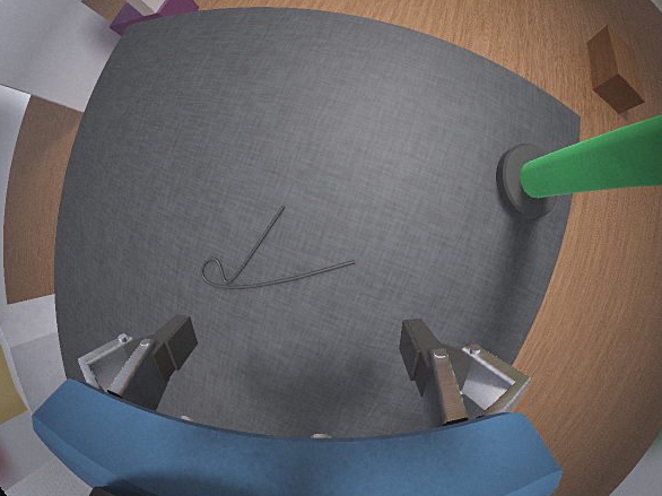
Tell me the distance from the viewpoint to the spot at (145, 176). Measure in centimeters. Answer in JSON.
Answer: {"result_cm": 31.6}
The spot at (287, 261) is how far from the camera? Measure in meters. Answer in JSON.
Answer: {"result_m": 0.294}
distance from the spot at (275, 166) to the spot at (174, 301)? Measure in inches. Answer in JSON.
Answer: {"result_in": 9.3}
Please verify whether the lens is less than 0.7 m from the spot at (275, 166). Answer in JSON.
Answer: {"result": true}
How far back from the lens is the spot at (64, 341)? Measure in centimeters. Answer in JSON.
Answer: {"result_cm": 40.2}
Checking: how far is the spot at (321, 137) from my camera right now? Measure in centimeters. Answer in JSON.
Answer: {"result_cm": 27.8}
